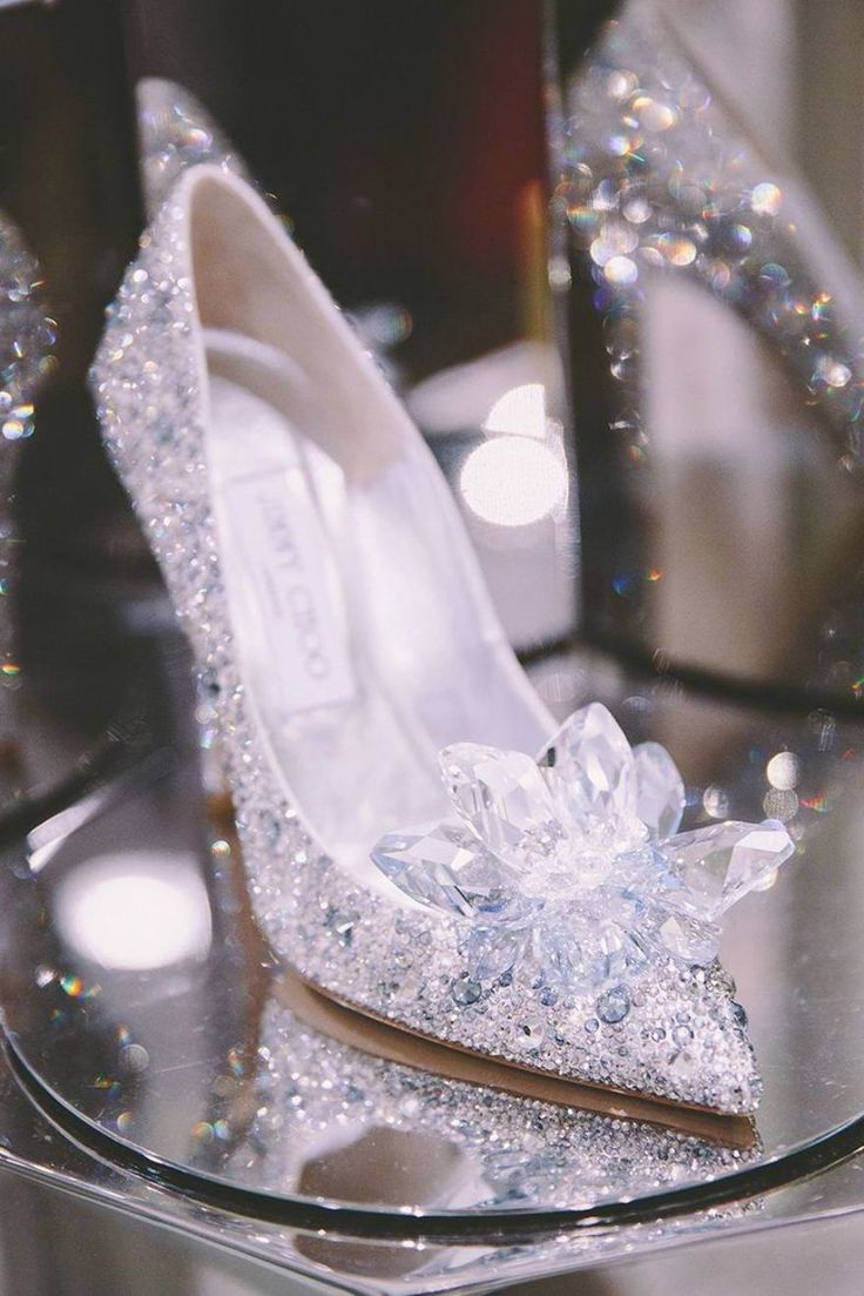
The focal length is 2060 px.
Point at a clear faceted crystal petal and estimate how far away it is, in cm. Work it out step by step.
Pixel: (446, 870)
Edge pixels: (378, 844), (513, 894)
Span in pixels = √((513 - 378)² + (894 - 844)²) = 144 px
Physical span ≈ 2.4 cm
Depth = focal length · physical span / span in pixels = 2060 · 2.4 / 144 = 34.3 cm
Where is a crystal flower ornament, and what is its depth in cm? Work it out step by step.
Pixel: (578, 863)
Edge pixels: (376, 846), (773, 873)
Span in pixels = √((773 - 376)² + (873 - 846)²) = 398 px
Physical span ≈ 6.7 cm
Depth = focal length · physical span / span in pixels = 2060 · 6.7 / 398 = 34.7 cm
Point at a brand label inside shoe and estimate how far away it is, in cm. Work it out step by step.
Pixel: (291, 591)
Edge pixels: (263, 475), (315, 705)
Span in pixels = √((315 - 263)² + (705 - 475)²) = 236 px
Physical span ≈ 5.5 cm
Depth = focal length · physical span / span in pixels = 2060 · 5.5 / 236 = 48.0 cm
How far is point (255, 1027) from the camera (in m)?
0.379
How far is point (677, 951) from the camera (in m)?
0.333
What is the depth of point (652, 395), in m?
0.595
